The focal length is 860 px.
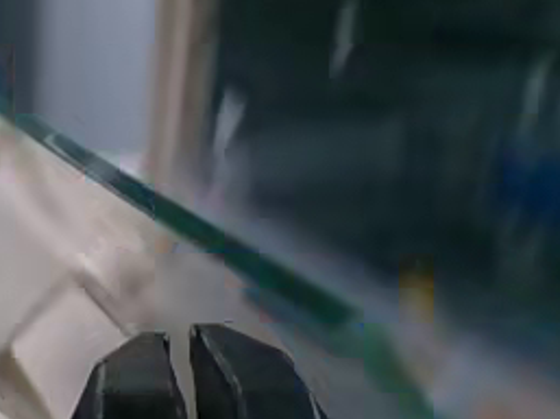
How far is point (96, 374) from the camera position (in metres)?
0.077

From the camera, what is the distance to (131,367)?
78 millimetres

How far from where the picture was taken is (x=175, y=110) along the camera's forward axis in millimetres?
335

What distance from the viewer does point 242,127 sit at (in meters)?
0.345

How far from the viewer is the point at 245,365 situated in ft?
0.264

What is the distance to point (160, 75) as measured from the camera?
33.7cm

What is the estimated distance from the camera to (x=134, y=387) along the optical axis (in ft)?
0.245
